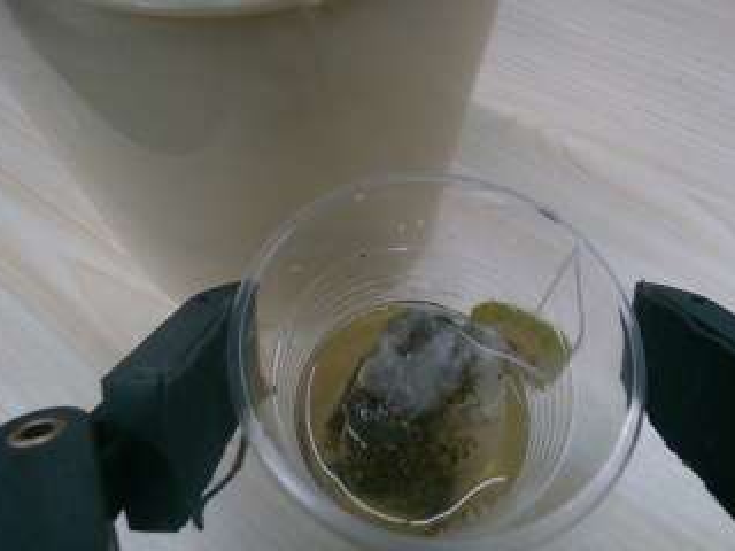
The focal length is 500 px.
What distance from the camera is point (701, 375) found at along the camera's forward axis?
0.247 feet

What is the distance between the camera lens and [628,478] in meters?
0.160

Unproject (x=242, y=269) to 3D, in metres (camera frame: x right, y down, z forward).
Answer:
(-0.038, -0.002, 0.156)

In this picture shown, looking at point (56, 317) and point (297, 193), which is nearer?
point (297, 193)

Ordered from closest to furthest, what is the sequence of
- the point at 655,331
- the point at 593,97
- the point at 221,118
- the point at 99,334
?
1. the point at 655,331
2. the point at 221,118
3. the point at 99,334
4. the point at 593,97

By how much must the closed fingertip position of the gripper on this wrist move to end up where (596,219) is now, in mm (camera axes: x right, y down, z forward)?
(89, -34, 110)

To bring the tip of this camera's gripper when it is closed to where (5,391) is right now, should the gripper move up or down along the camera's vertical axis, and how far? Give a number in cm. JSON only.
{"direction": "down", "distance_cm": 3.0}

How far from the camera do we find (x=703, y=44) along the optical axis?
30.5 centimetres

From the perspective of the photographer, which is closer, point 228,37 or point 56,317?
point 228,37

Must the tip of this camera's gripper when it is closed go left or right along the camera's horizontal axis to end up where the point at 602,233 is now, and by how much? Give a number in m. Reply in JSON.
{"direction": "right", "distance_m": 0.090}

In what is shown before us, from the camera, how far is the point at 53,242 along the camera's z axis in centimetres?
20.6

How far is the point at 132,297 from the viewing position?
192 mm

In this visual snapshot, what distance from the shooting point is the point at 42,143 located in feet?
0.774

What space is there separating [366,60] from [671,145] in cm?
21.6

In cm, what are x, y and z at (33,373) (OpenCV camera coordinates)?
(-11.4, 3.3, 17.6)

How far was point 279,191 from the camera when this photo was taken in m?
0.121

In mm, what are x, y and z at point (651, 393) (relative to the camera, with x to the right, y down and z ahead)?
(53, 22, 89)

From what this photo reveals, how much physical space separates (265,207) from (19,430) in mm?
76

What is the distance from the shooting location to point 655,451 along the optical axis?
165mm

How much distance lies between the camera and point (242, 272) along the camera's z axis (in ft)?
0.517

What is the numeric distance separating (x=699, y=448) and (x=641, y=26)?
331mm

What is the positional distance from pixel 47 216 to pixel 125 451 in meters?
0.184

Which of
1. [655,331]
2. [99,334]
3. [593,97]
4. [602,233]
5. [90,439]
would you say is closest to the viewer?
[90,439]

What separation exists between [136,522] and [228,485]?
3.69 inches

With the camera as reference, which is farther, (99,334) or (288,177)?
(99,334)

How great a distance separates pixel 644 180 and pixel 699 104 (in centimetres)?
8.2

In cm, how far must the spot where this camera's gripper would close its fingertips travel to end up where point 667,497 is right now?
11.5
